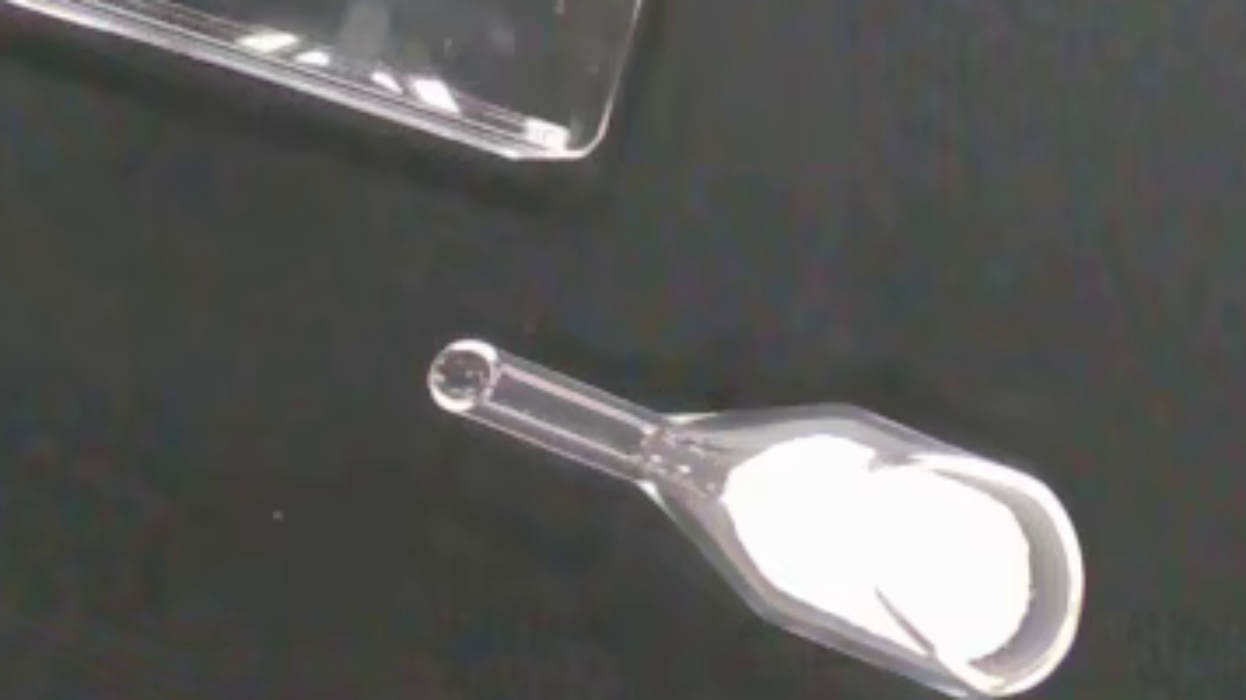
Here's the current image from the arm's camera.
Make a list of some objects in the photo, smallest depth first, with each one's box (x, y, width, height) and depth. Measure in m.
1. white powder: [721, 434, 311, 228], 0.335 m
2. clear glass scoop: [427, 340, 658, 360], 0.335 m

